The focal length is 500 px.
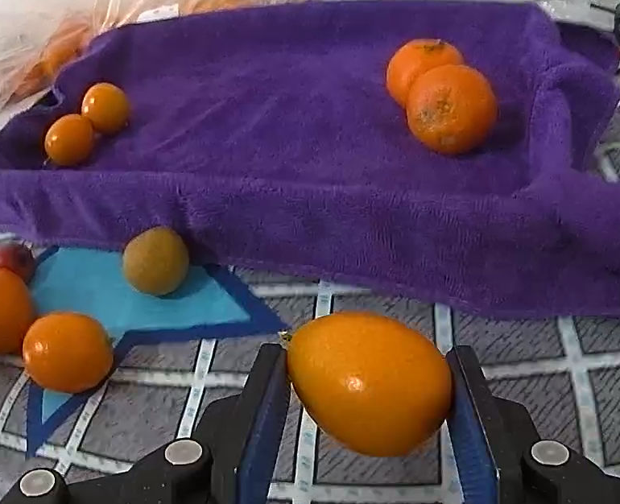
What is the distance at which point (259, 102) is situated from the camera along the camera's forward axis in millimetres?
292

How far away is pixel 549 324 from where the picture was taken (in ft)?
0.507

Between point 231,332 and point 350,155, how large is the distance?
104 millimetres

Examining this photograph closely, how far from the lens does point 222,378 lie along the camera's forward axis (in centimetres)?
16.9

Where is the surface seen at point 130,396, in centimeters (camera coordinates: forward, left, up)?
(17.0, 6.7, -5.3)

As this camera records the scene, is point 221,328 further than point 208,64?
No

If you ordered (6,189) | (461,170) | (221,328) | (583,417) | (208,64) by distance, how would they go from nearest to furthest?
(583,417) < (221,328) < (461,170) < (6,189) < (208,64)

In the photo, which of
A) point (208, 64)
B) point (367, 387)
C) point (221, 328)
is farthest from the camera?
point (208, 64)

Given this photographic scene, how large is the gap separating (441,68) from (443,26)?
105 mm

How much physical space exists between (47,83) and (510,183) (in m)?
0.446

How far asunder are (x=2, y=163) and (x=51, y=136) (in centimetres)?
3.9

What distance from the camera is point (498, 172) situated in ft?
0.675

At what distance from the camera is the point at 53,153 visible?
0.274m

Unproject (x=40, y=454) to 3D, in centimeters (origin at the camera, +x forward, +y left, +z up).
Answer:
(15.4, 10.2, -7.5)

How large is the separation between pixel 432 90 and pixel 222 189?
102 millimetres

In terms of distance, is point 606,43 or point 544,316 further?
point 606,43

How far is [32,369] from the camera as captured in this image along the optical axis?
16.4 centimetres

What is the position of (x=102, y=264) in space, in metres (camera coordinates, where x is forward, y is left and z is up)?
(0.222, 0.099, -0.006)

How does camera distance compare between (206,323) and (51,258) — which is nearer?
(206,323)

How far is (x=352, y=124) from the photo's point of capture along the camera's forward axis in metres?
0.255

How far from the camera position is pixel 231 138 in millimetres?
268

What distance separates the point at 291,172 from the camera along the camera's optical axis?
0.771 ft

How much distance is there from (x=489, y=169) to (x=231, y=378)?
0.140 m
